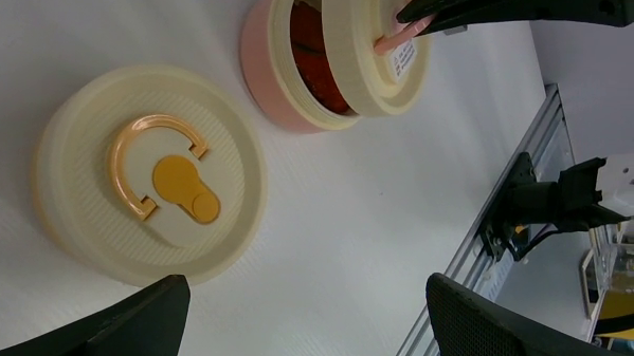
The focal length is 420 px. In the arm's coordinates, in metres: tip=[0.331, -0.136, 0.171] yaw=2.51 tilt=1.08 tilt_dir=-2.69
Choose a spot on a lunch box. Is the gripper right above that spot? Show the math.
Lunch box: at (264, 68)
Where the gripper would land: (191, 271)
Offset right in the picture ≈ 0.068 m
Offset up in the picture ≈ 0.137 m
Picture right, in the arm's axes = (cos(yaw), sin(yaw)) = (cos(2.51), sin(2.51)) = (-0.807, 0.590)
Picture up, in the arm's axes = (-sin(yaw), cos(yaw)) = (-0.590, -0.807)
Move = offset right × picture right + offset up × picture up = 0.068 × (-0.807, 0.590) + 0.137 × (-0.590, -0.807) = (-0.136, -0.070) m
New position = tip + move = (0.331, -0.136) + (-0.136, -0.070) = (0.195, -0.206) m
Length of the move = √((-0.136)² + (-0.070)²) = 0.153 m
Lined up (within 0.02 m)? 0.153 ≥ 0.02, so no
